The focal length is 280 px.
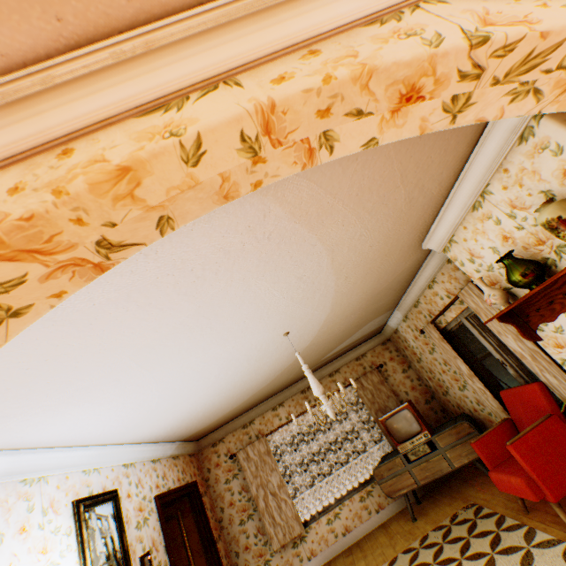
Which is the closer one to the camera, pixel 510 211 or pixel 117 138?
pixel 117 138

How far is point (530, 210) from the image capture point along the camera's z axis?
2.41m

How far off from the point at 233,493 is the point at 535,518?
5.33m

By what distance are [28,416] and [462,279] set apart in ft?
16.6

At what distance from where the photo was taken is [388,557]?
439 cm

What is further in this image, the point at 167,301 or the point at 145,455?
the point at 145,455

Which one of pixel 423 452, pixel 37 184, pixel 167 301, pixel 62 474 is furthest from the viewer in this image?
pixel 423 452

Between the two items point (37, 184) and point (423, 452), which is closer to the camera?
point (37, 184)

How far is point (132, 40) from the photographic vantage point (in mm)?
874

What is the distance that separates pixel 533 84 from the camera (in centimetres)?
101

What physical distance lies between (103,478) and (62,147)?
14.3 ft

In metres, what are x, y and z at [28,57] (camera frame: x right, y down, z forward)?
(-0.75, -0.67, 0.84)

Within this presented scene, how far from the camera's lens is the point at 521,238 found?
8.52ft

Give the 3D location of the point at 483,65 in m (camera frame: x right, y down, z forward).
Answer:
(0.66, -0.72, 0.93)

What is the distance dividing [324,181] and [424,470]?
560cm

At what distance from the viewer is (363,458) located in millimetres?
42719

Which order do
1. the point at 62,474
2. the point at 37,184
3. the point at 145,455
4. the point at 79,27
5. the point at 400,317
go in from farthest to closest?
the point at 400,317 → the point at 145,455 → the point at 62,474 → the point at 79,27 → the point at 37,184

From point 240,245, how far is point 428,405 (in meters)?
6.72

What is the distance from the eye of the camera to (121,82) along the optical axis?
2.88 ft

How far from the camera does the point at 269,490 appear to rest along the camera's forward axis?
20.0 feet

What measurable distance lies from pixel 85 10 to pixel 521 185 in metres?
3.01

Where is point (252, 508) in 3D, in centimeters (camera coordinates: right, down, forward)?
(-65, 482, 607)

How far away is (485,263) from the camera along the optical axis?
3.10 meters
